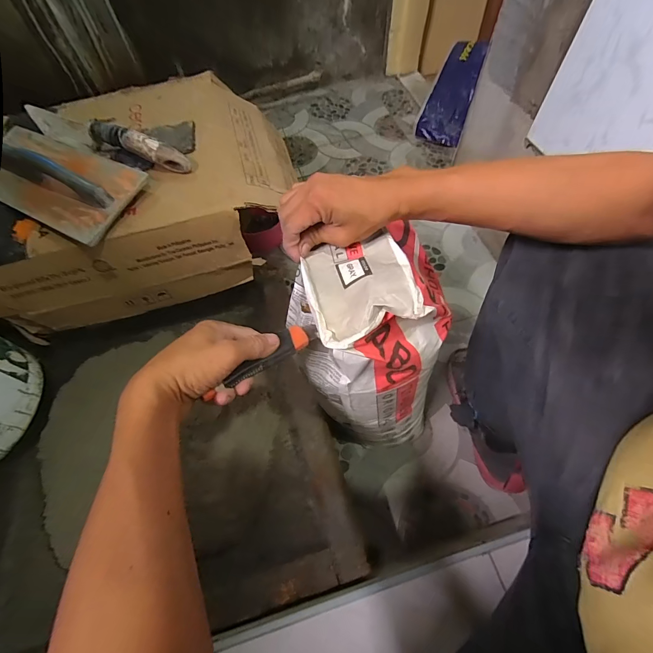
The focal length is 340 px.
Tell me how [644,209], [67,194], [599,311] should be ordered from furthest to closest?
1. [67,194]
2. [599,311]
3. [644,209]

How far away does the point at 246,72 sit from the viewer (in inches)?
47.33

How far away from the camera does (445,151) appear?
1.104 m

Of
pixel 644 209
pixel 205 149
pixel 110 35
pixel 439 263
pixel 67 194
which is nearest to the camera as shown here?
pixel 644 209

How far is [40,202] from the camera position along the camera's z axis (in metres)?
0.536

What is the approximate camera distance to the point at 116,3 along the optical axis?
3.307 feet

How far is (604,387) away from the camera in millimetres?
350

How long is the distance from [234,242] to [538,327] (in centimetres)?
46.0

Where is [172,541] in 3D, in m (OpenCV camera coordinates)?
(-0.094, 0.131, 0.209)

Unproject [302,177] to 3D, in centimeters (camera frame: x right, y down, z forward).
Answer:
(-7.9, -48.6, 112.4)

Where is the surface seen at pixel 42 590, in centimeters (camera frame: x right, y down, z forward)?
(-43.2, 40.2, 52.3)

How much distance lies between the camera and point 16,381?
0.562 meters

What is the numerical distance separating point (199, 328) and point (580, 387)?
1.292ft

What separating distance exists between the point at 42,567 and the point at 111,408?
0.260 m

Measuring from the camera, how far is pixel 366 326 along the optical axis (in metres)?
0.334

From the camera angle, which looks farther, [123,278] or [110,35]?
[110,35]

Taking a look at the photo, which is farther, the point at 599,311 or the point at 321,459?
the point at 321,459

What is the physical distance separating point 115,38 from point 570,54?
124.2cm

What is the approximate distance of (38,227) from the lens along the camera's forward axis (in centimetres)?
53.7

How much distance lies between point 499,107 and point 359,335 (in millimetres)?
769

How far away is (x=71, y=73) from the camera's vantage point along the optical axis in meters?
1.090

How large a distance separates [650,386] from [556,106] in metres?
0.564
